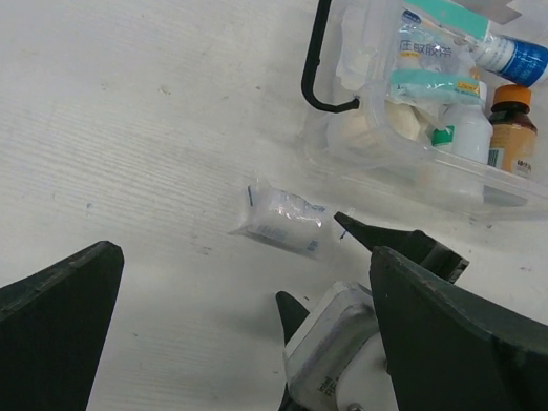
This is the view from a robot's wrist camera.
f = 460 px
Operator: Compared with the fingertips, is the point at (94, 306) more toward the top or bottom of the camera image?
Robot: bottom
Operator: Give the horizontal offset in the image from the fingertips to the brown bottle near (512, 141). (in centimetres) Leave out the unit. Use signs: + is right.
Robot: 20.9
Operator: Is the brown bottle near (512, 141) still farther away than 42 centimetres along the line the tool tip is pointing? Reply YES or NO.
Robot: NO
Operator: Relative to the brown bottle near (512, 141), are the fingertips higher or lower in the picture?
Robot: lower
